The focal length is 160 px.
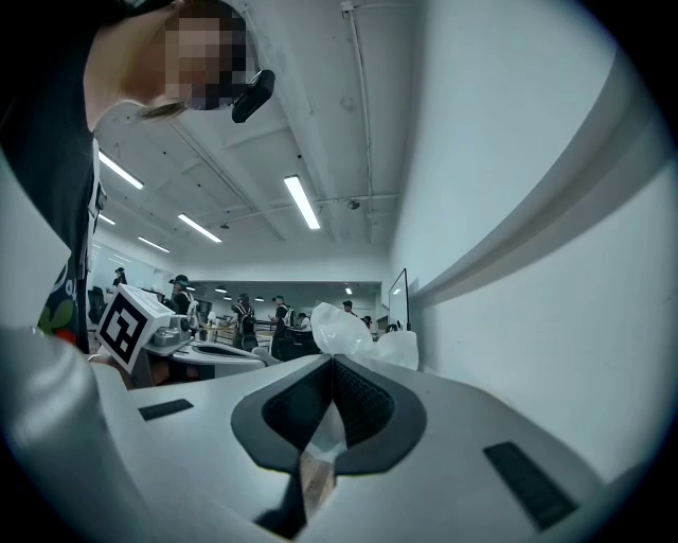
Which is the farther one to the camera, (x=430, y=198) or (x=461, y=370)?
(x=430, y=198)

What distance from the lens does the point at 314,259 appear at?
4.234 m

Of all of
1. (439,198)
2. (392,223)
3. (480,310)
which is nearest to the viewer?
(480,310)

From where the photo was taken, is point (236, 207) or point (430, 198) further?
point (236, 207)

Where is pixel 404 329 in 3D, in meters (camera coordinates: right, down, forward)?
(0.736, 0.600, 1.597)

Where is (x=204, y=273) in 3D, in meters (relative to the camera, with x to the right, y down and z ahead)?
(-4.674, -0.024, 4.778)

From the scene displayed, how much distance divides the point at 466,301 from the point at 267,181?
3.395 m

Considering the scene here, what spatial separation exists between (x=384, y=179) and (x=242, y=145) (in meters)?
2.268

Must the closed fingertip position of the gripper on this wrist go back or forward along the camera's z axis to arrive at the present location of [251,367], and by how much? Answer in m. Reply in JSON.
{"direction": "forward", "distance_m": 0.047}

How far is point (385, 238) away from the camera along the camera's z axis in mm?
3756

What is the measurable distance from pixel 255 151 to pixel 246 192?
3.180 ft

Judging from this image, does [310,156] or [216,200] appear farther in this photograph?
[216,200]

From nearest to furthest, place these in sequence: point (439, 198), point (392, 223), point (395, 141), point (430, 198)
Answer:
point (439, 198) < point (430, 198) < point (395, 141) < point (392, 223)

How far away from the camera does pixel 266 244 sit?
4.602 m

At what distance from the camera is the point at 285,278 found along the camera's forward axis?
4231 millimetres

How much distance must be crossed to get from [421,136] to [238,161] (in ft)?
8.893

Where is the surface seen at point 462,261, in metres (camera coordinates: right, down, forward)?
(0.768, -0.075, 0.821)

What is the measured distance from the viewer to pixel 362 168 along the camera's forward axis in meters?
2.198

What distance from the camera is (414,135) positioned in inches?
48.94

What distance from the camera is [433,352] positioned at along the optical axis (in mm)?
1410

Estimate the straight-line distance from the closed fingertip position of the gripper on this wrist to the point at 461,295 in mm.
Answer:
1305

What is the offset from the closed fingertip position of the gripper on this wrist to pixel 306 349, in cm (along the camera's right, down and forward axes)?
(-33.7, 84.1, 166.1)

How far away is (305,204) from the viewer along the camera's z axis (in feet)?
7.720

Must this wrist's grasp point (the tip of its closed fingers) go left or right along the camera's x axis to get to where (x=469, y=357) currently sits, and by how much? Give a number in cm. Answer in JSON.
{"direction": "right", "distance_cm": 90.0}

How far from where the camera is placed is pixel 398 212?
2458 millimetres

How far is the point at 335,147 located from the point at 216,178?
2523 millimetres

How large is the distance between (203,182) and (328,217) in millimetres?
2896
